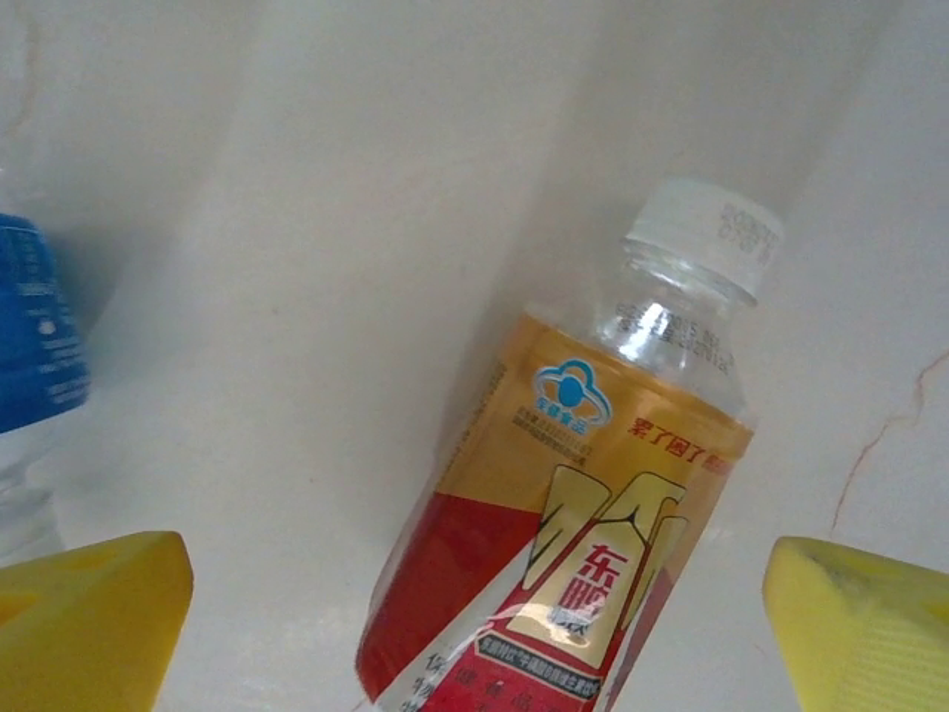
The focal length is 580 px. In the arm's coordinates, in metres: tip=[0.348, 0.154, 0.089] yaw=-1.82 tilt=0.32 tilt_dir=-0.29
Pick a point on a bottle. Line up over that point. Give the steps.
Bottle: at (522, 597)
Where the gripper would land: (478, 509)
Error right in the picture ≈ 0.009 m
Error up in the picture ≈ -0.016 m
Picture right, in the arm's axes = (cos(yaw), sin(yaw)) = (cos(-1.82), sin(-1.82)) = (-0.247, -0.969)
Picture up, in the arm's axes = (-sin(yaw), cos(yaw)) = (0.969, -0.247)
Move = error right · picture right + error up · picture up = 0.009 · (-0.247, -0.969) + (-0.016) · (0.969, -0.247) = (-0.018, -0.005) m
Goal = tip + move = (0.348, 0.154) + (-0.018, -0.005) = (0.330, 0.149) m
Length of the move = √((-0.018)² + (-0.005)²) = 0.019 m
Already lined up (within 0.02 m)? 0.019 < 0.02, so yes
